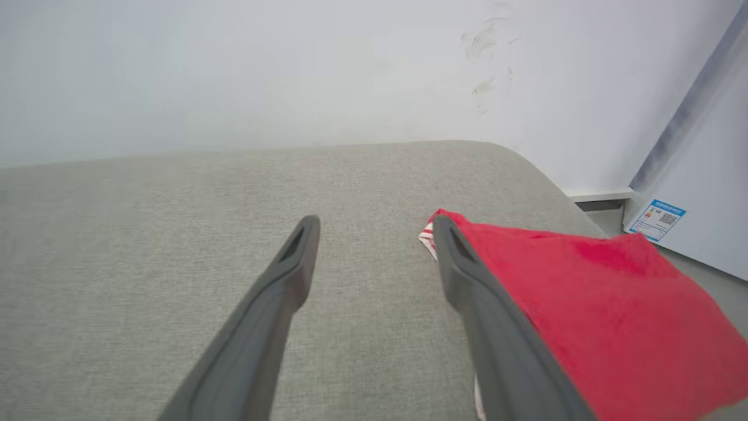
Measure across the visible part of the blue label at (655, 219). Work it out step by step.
Actual size ≈ 7.9 cm
Endpoints: (645, 210), (668, 231)
Apparent size = √((668 - 645)² + (231 - 210)²) = 31 px
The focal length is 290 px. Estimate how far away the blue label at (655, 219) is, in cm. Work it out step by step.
Depth = focal length · actual size / apparent size = 290 · 7.9 / 31 = 73.9 cm
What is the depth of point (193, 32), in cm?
46.6
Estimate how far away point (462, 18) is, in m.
0.493
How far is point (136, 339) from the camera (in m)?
0.183
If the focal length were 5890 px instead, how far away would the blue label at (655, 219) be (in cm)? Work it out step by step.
Depth = focal length · actual size / apparent size = 5890 · 7.9 / 31 = 1501.0 cm
